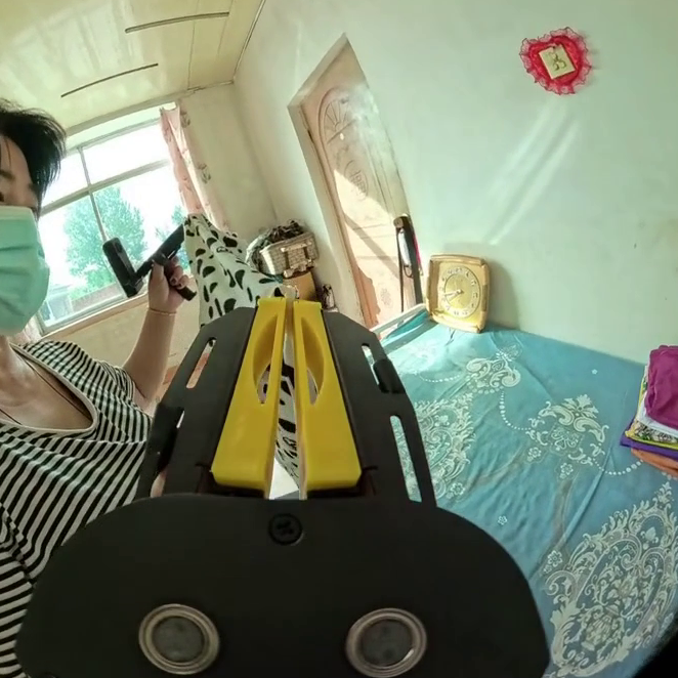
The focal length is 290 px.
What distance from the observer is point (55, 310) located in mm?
2156

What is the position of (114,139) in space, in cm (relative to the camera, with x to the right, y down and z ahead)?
(-249.0, -227.2, 207.8)

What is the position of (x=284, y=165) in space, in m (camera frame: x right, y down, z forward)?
(-0.443, -1.550, 2.245)

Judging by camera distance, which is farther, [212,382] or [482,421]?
[482,421]

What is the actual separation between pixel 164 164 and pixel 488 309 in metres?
3.384

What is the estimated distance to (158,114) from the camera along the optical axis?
214.6cm

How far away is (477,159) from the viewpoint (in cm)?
94.4

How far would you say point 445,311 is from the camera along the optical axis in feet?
4.509

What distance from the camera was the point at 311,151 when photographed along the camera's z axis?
192.9cm

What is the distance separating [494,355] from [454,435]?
16.85 inches

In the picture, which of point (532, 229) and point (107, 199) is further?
point (107, 199)

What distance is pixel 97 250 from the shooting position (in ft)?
7.507

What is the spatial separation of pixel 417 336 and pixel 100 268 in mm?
3176

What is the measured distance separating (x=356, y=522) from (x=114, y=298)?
135.66 inches

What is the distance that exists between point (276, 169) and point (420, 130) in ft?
5.883

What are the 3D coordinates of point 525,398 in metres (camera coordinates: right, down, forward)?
(0.582, 0.192, 0.801)

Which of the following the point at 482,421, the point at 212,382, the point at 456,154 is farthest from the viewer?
the point at 456,154

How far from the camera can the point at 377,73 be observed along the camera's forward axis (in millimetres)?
1041

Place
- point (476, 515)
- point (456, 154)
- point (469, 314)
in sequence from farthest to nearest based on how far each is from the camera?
point (469, 314), point (456, 154), point (476, 515)

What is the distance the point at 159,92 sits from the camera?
73.19 inches

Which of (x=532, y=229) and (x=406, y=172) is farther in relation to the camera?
(x=406, y=172)

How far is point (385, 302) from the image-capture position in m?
2.066

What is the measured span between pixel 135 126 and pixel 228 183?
146.4 cm
